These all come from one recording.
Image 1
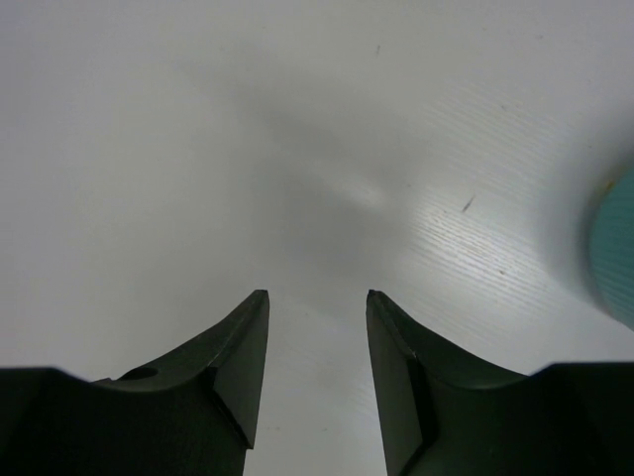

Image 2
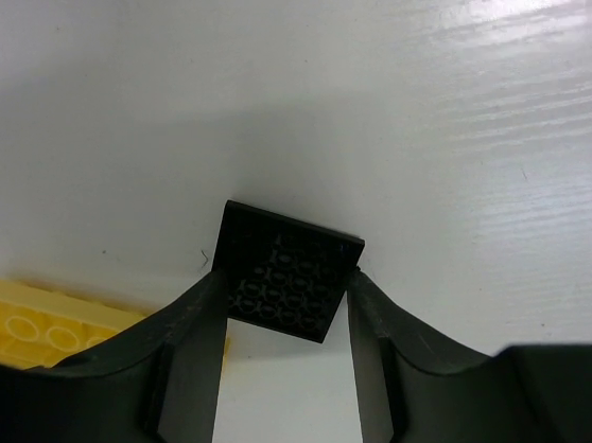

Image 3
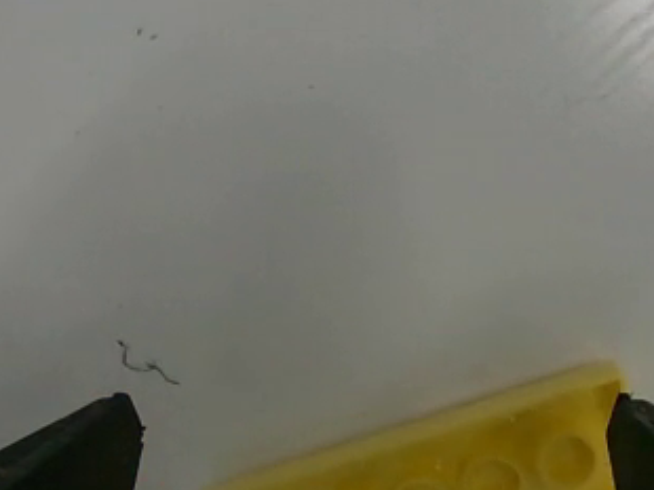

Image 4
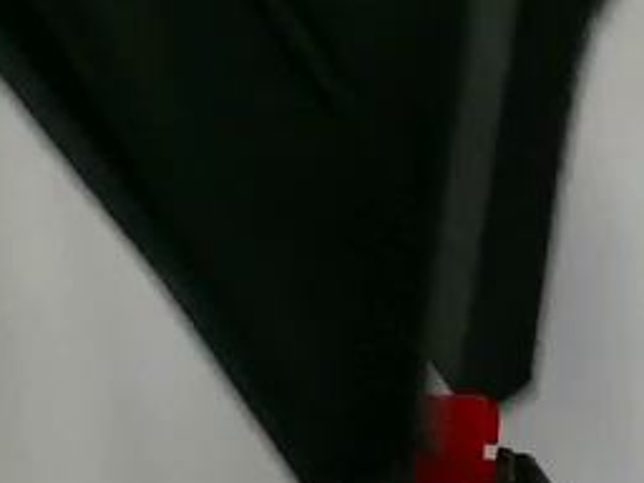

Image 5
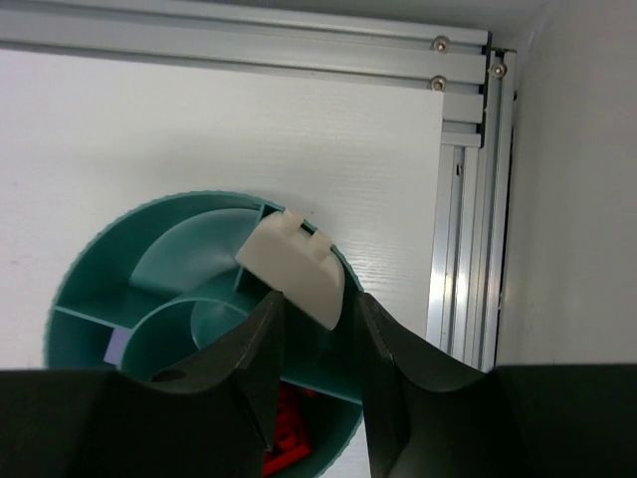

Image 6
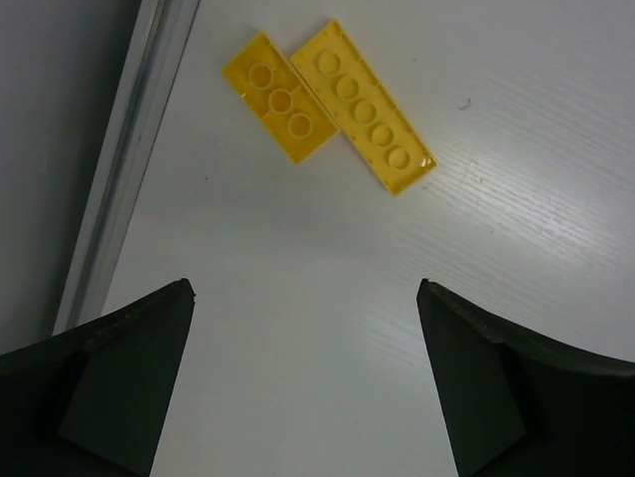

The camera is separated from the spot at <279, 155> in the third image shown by 170 millimeters.
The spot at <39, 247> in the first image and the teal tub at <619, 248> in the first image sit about 458 millimeters from each other.
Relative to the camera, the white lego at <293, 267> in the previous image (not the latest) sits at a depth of 156 millimeters.
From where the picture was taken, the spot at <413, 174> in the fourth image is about 91 millimeters away.
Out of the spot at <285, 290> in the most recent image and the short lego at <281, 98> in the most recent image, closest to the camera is the short lego at <281, 98> in the most recent image.
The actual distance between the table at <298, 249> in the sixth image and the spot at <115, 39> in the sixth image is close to 175 millimeters.
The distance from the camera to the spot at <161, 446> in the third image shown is 184 millimeters.
